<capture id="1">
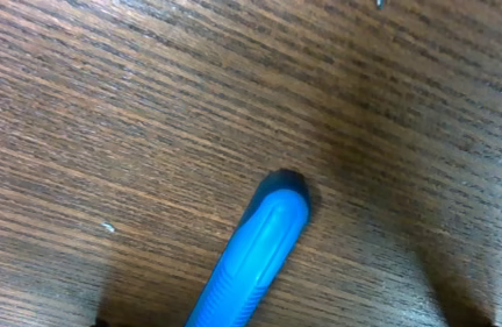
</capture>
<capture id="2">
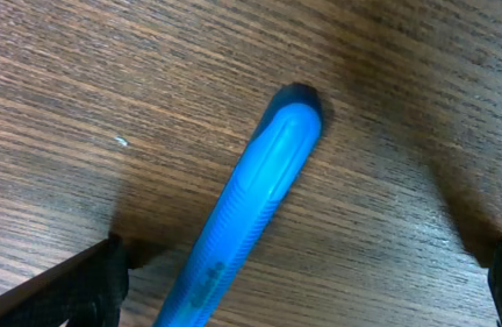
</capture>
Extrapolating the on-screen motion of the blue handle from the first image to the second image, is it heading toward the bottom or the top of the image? The top
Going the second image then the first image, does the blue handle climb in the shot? No
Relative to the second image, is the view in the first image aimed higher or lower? Higher
